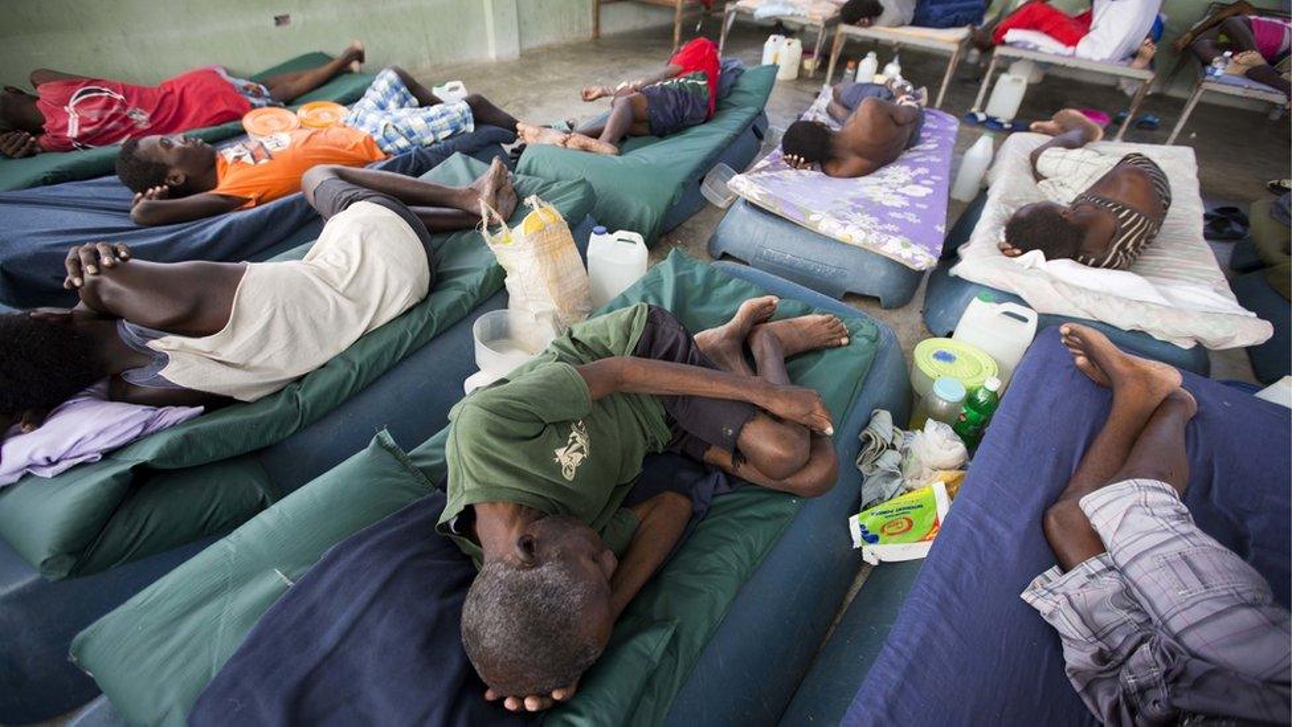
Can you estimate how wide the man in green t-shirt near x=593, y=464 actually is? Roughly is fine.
0.4 m
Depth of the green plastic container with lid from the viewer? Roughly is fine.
1.6 m
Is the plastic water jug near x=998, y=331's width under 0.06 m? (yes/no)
no
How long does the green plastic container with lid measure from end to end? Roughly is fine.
0.2 m
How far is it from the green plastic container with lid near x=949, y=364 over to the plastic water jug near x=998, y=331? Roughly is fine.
0.2 m
